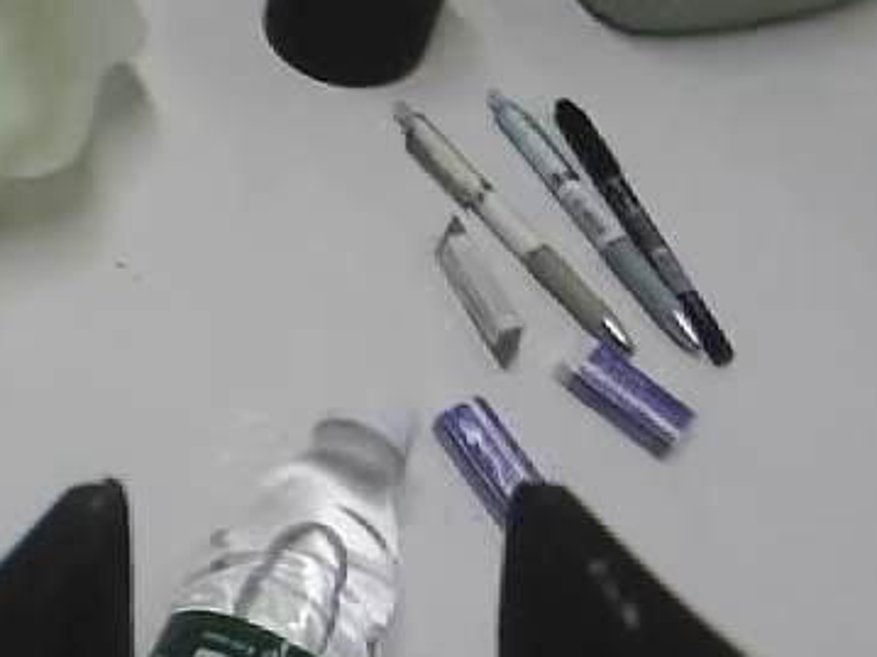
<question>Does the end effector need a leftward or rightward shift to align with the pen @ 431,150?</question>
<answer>right</answer>
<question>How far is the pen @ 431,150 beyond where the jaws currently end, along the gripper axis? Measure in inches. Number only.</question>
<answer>15.5</answer>
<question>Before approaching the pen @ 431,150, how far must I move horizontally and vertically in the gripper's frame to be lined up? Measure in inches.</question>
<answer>2.2 right; 2.8 down</answer>
